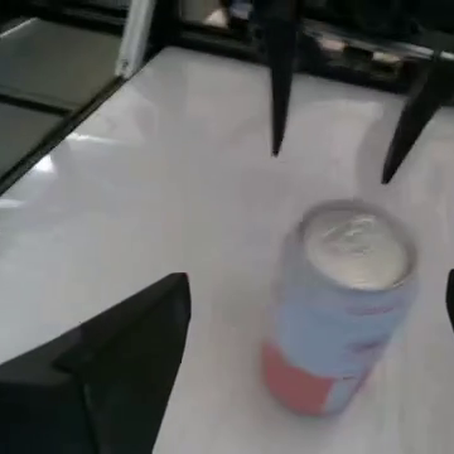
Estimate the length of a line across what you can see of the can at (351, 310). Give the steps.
Physical size ≈ 5.5 cm
Endpoints: (279, 296), (400, 321)
Size in pixels = √((400 - 279)² + (321 - 296)²) = 124 px
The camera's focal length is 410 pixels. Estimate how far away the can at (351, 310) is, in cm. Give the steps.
Depth = focal length × physical size / size in pixels = 410 × 5.5 / 124 = 18.2 cm
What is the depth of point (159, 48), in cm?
56.8
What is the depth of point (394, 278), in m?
0.166
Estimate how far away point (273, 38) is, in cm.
22.7
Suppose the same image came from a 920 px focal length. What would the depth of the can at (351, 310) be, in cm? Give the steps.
Depth = focal length × physical size / size in pixels = 920 × 5.5 / 124 = 40.8 cm
